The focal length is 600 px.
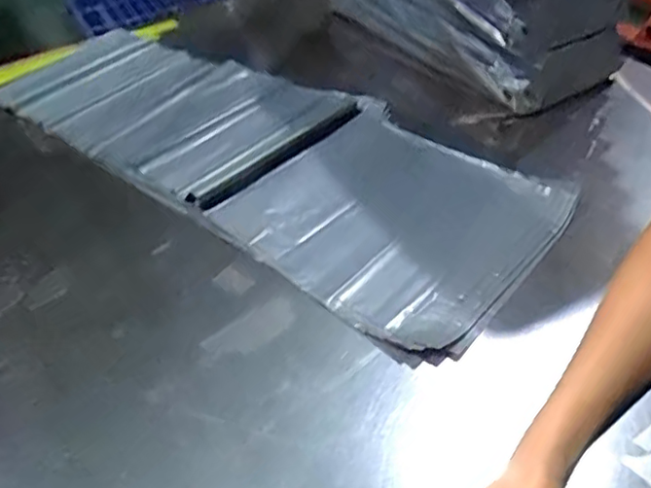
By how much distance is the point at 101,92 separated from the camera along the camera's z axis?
1.195m

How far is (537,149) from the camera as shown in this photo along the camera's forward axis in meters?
0.993

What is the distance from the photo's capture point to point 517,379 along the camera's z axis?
65.9 cm

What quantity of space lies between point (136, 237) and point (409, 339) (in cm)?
40.0

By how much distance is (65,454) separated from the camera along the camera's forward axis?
619 millimetres

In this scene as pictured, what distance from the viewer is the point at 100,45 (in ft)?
4.309

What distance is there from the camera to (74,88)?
3.966 feet

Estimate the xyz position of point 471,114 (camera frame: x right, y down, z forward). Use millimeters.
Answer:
(260, -231, 1066)

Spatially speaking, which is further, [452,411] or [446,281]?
[446,281]

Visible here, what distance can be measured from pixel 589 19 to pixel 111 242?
2.670 ft

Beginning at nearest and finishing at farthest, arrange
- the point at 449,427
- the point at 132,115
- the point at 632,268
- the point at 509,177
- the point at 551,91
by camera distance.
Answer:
1. the point at 632,268
2. the point at 449,427
3. the point at 509,177
4. the point at 551,91
5. the point at 132,115

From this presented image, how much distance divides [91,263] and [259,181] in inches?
10.32

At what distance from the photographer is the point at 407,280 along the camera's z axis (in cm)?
74.4

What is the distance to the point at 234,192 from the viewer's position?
0.890m

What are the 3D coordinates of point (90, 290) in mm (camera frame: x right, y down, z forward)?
(-297, 59, 774)

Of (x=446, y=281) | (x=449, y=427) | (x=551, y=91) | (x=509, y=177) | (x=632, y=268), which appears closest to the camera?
(x=632, y=268)

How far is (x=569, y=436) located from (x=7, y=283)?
69.7 cm

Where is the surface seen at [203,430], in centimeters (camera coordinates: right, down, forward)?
(-12.5, 19.2, 62.6)

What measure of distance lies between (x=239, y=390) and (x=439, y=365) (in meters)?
0.220

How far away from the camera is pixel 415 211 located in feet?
2.768

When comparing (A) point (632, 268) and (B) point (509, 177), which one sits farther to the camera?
(B) point (509, 177)

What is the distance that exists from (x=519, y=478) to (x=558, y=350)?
0.309 m

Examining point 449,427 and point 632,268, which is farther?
point 449,427
